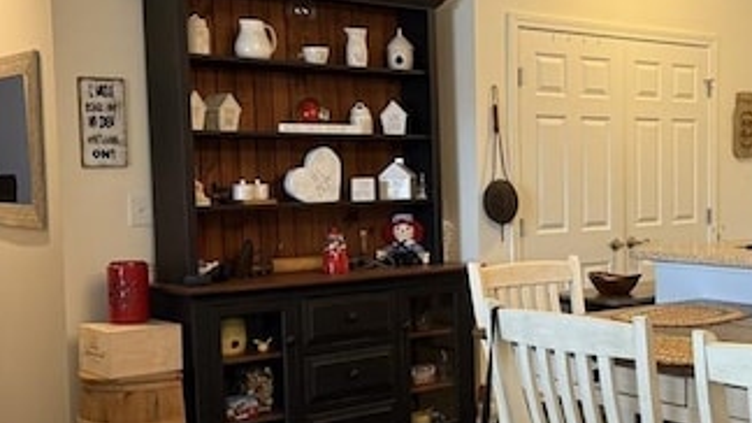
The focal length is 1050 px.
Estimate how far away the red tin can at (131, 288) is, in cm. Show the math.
Edge pixels: (128, 259), (128, 324)
Real size ≈ 24.8 cm
Size in pixels = 324 − 259 = 65 px
Distance from the camera = focal length × real size ÷ size in pixels = 1050 × 24.8 ÷ 65 = 400.6 cm
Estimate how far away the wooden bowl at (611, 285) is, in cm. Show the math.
Edge pixels: (588, 276), (640, 280)
Real size ≈ 21.9 cm
Size in pixels = √((640 − 588)² + (280 − 276)²) = 52 px
Distance from the camera = focal length × real size ÷ size in pixels = 1050 × 21.9 ÷ 52 = 442.2 cm
